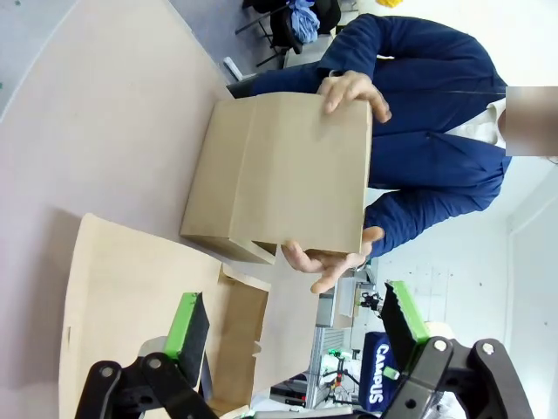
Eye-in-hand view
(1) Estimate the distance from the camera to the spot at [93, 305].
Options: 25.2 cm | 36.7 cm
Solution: 25.2 cm
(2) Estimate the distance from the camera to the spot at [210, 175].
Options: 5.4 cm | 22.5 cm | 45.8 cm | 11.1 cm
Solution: 45.8 cm
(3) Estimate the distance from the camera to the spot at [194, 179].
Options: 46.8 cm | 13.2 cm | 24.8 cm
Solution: 46.8 cm
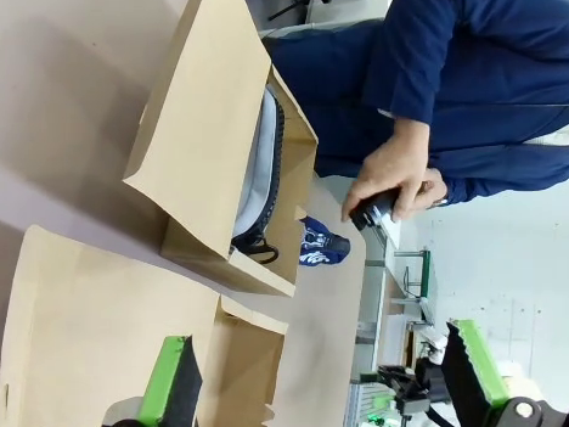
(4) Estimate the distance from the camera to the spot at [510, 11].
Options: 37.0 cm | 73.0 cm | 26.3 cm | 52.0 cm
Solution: 52.0 cm
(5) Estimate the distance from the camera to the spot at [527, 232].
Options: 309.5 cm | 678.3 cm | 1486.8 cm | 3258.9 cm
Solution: 309.5 cm
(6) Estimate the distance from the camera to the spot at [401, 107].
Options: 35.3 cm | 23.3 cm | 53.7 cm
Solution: 53.7 cm
